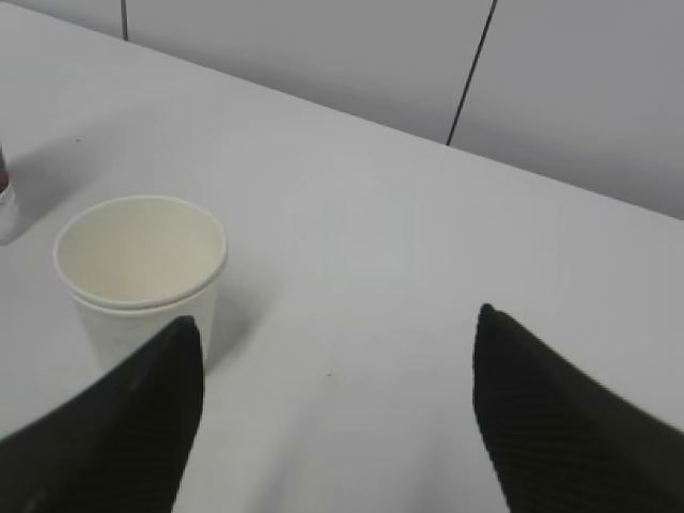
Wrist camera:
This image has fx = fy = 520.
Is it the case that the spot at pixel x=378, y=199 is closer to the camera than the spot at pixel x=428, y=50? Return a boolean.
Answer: true
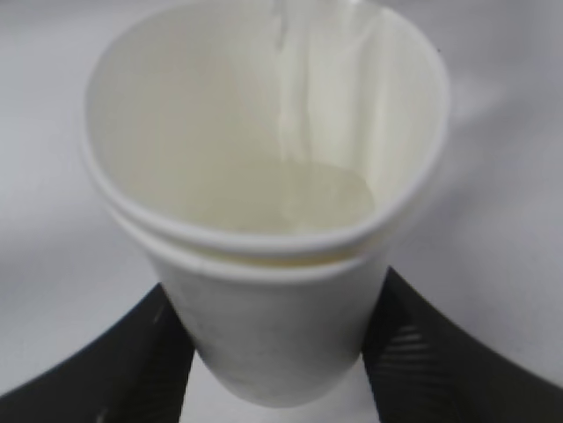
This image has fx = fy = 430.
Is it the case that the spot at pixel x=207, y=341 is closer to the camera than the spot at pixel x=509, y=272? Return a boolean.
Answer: true
